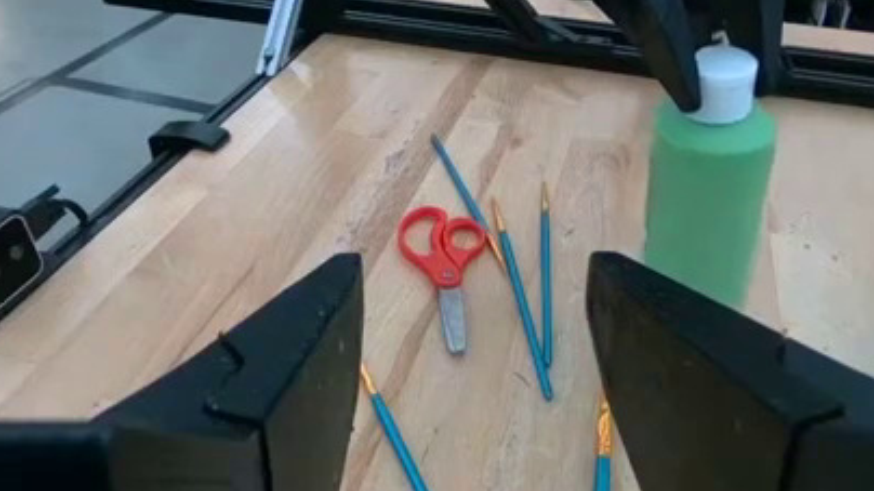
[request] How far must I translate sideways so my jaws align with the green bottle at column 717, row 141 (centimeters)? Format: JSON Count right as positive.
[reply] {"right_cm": 11.4}
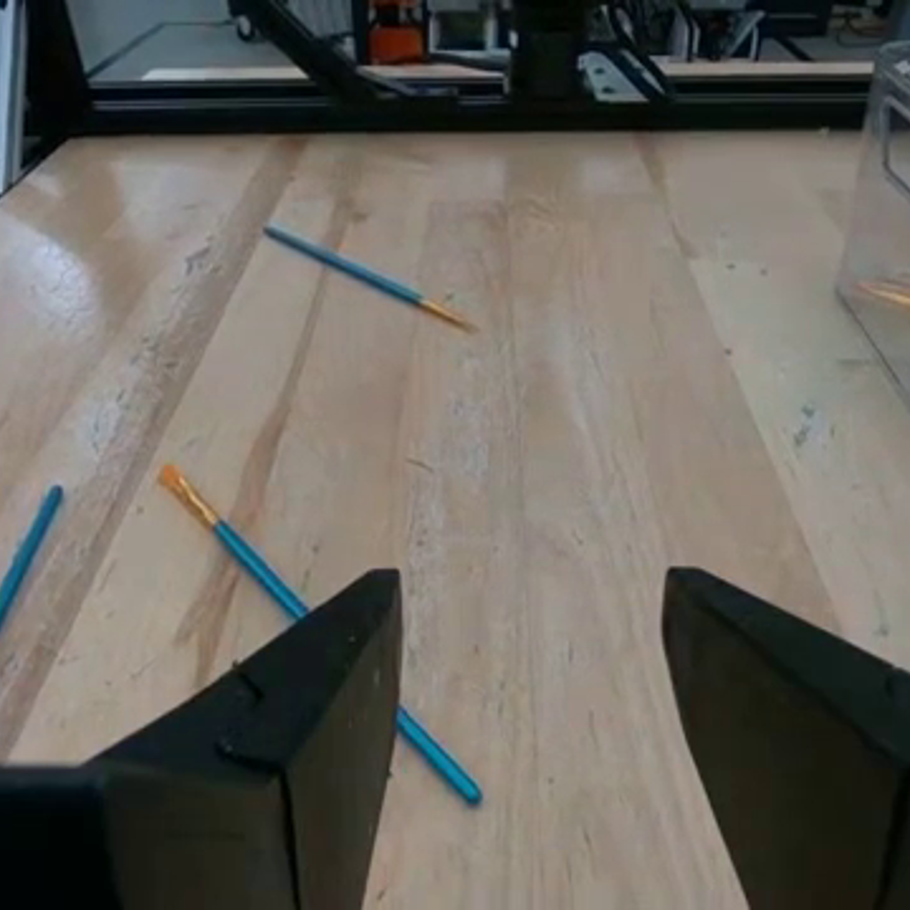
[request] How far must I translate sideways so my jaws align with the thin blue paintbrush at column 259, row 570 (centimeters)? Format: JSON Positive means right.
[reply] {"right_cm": -7.4}
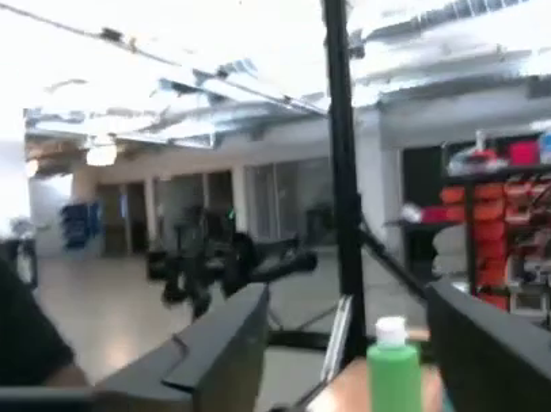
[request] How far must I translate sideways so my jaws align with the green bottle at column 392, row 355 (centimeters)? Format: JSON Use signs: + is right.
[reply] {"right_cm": 7.4}
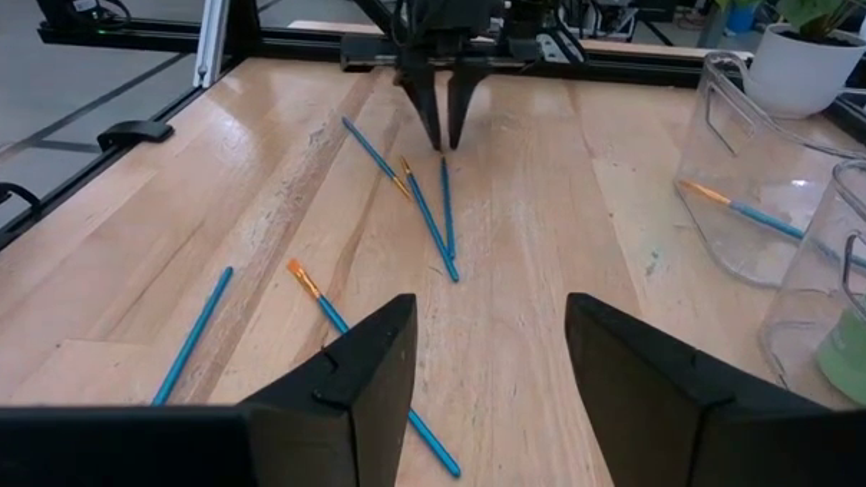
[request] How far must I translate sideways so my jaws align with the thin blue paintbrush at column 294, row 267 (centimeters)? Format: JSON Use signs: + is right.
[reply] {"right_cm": -11.1}
